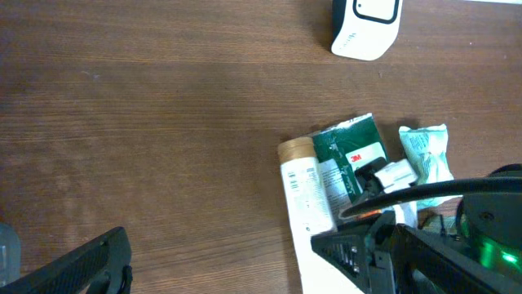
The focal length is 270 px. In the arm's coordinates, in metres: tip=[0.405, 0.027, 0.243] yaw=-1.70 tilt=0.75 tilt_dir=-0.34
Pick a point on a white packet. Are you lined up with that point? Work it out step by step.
White packet: pixel (425, 141)
Spot straight below the gripper: (221, 226)
Offset right in the picture ≈ 0.284 m
Offset up in the picture ≈ 0.121 m
Picture right, in the arm's axes = (cos(yaw), sin(yaw)) = (cos(-1.70), sin(-1.70)) = (-0.129, -0.992)
Picture up, in the arm's axes = (-sin(yaw), cos(yaw)) = (0.992, -0.129)
Move = offset right × picture right + offset up × picture up = 0.284 × (-0.129, -0.992) + 0.121 × (0.992, -0.129) = (0.083, -0.297) m
Target = tip + move = (0.405, 0.027) + (0.083, -0.297) = (0.488, -0.270) m
Distance to move = √(0.083² + (-0.297)²) = 0.308 m
Lined up (within 0.02 m)? 0.308 ≥ 0.02, so no
